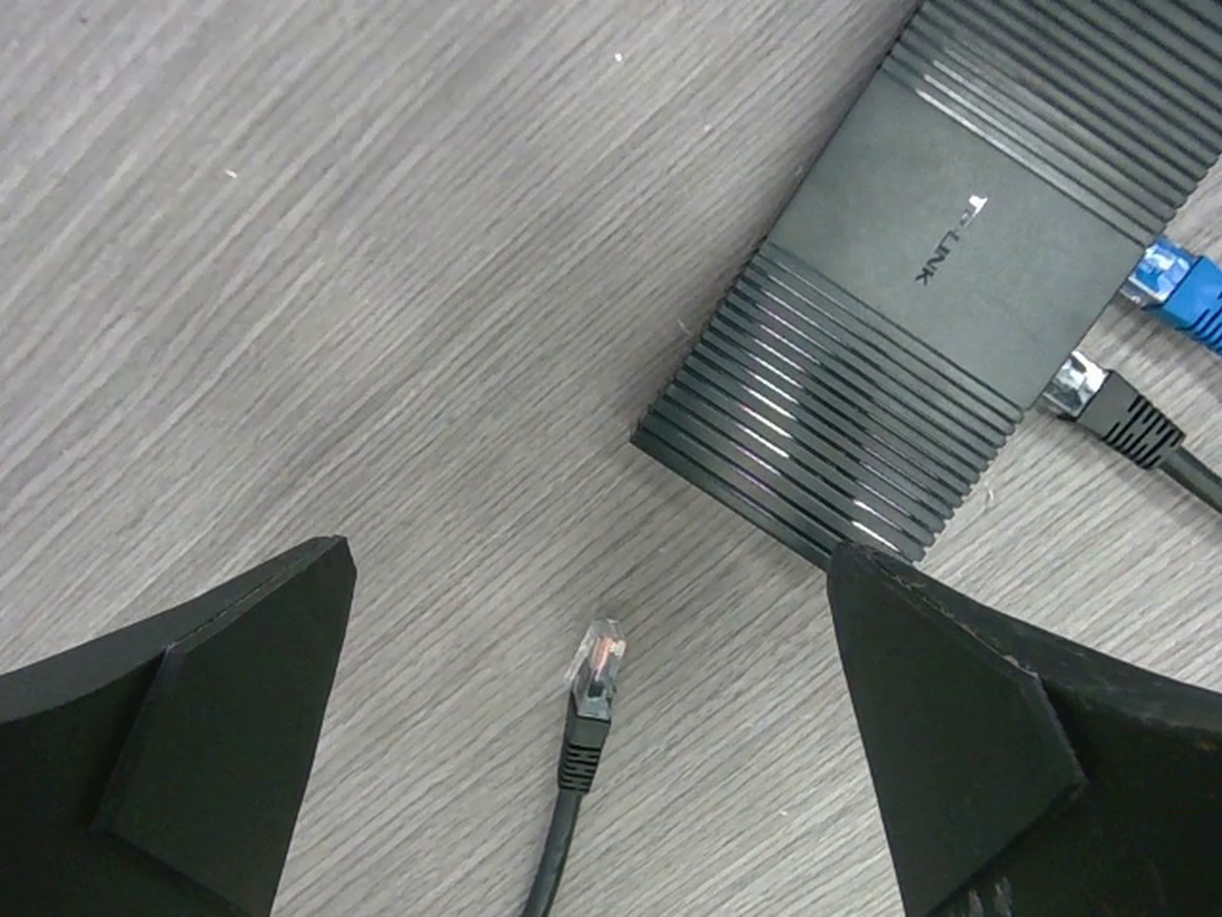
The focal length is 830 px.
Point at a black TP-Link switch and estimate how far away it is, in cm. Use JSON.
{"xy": [1045, 119], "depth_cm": 15.9}
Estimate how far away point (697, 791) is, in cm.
21.0
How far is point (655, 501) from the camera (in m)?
0.201
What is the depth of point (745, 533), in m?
0.200
